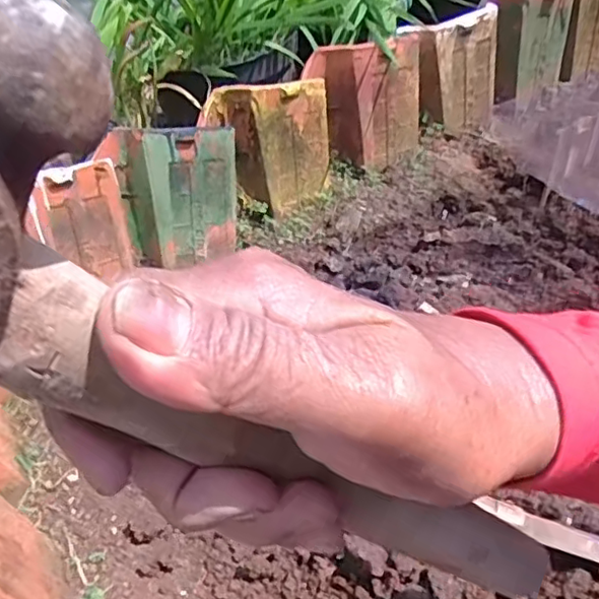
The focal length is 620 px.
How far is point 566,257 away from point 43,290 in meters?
0.93

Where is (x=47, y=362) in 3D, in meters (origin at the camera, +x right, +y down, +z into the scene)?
(-0.047, 0.012, 0.115)

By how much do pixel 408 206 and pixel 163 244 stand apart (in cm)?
41.3

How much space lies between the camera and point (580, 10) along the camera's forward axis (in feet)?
3.95

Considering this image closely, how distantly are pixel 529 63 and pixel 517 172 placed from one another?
24.5 centimetres

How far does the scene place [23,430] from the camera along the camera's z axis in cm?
78.2

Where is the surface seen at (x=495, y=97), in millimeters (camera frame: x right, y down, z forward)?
(379, -388, 1195)

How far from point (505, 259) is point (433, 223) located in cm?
13.3

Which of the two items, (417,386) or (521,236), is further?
(521,236)

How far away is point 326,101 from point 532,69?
0.47 meters

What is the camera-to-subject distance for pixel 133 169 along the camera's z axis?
91.9 cm

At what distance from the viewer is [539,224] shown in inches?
39.83

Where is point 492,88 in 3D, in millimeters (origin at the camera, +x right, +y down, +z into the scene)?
(367, -400, 1177)

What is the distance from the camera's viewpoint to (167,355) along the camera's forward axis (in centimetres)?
11.7

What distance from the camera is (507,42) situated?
115.6 centimetres

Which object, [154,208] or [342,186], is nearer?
[154,208]

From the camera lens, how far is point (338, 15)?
3.504 ft

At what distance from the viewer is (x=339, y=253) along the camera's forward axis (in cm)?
100.4

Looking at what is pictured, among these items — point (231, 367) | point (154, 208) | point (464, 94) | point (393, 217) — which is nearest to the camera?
point (231, 367)

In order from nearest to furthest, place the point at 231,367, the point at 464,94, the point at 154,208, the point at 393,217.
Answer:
the point at 231,367 < the point at 154,208 < the point at 393,217 < the point at 464,94

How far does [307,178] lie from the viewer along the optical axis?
103.6cm

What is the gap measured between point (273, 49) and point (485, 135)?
16.97 inches

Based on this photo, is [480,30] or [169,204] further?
[480,30]
